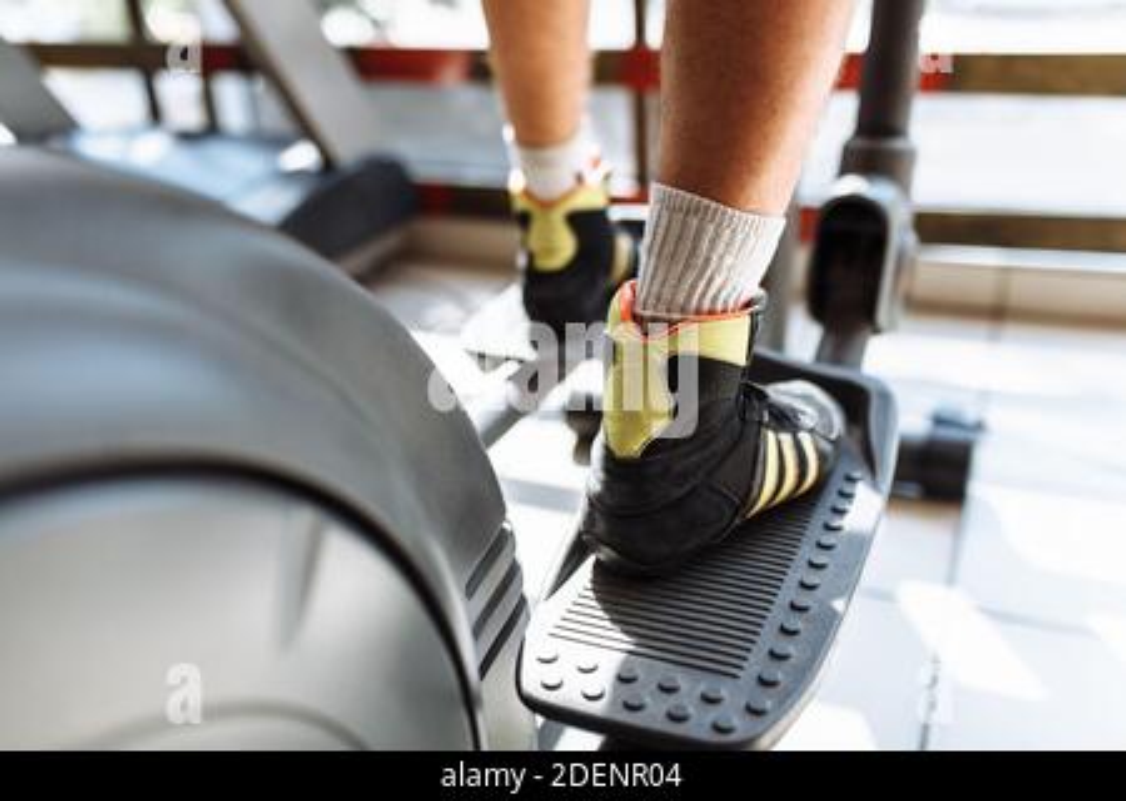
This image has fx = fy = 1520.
Input: For this image, determine the depth of the black sneaker at pixel x=696, y=441. Report lengths in centimeters. Use a full sentence.
Output: Looking through the camera, the black sneaker at pixel x=696, y=441 is about 89.8 centimetres away.
Input: What's the z-distance of the white ribbed sock at pixel x=701, y=256 from the camera in centimeters? Use a full sentence.
Output: As far as I can tell, the white ribbed sock at pixel x=701, y=256 is 88.2 centimetres from the camera.
Input: Please compute the straight-line distance between point x=694, y=391 and the textured rubber foot platform at pixel x=709, y=627. Report lengths in centimeters. Use a full sentence.
Output: Measured in 3D, the distance from point x=694, y=391 to the textured rubber foot platform at pixel x=709, y=627 is 13.6 centimetres.
Input: How far away does point x=694, y=391 sit from the point where this was shot in centimeters? Use a full sentence.
Output: The depth at point x=694, y=391 is 88.8 centimetres.
Input: What's the depth to the textured rubber foot platform at pixel x=709, y=627 in centimeters? Use a full sentence.
Output: In camera coordinates, the textured rubber foot platform at pixel x=709, y=627 has a depth of 86.8 centimetres.
Input: Tell me the distance from the viewpoint to point x=716, y=619. Report lengths in centimeters. Use a full sentence.
Output: The distance from the camera to point x=716, y=619 is 87.3 centimetres.
Input: How far does point x=631, y=622 lie from the point of view of this shot in centimeters? Use a full sentence.
Output: As far as I can tell, point x=631, y=622 is 87.5 centimetres from the camera.
